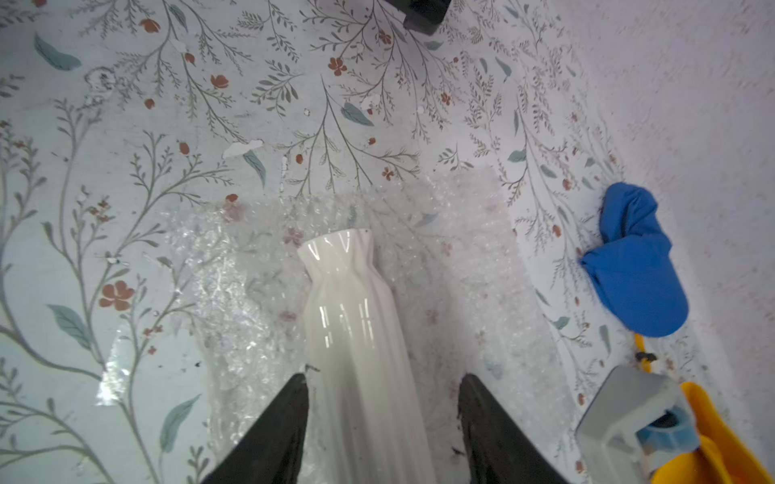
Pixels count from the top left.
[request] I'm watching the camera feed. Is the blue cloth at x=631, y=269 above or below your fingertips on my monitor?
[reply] Above
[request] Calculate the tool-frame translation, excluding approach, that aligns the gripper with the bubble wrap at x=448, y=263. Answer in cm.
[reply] 5.9cm right, 4.9cm down
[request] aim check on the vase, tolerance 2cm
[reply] No
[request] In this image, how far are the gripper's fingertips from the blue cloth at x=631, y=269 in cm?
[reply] 37.3cm
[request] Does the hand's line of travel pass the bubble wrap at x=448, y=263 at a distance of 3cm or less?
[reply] No
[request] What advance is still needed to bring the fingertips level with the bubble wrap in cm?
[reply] 16.0cm
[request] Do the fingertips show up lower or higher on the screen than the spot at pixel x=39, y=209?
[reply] Lower
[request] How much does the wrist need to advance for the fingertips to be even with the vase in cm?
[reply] 4.0cm
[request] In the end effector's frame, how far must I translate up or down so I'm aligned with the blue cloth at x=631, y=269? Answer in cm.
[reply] 8.9cm down
